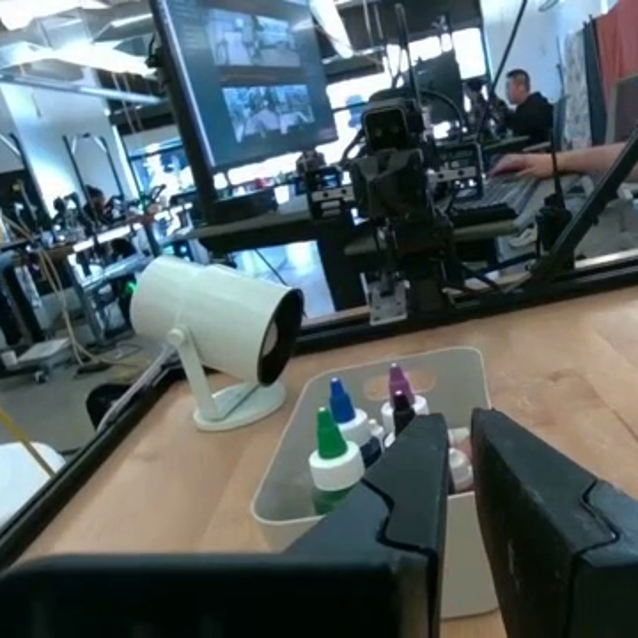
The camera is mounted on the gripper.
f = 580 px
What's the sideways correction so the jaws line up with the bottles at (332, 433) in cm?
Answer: Left 4.8 cm.
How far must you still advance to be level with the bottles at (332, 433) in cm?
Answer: ~17.8 cm.
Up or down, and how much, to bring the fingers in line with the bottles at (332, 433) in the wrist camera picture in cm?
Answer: Down 10.7 cm.
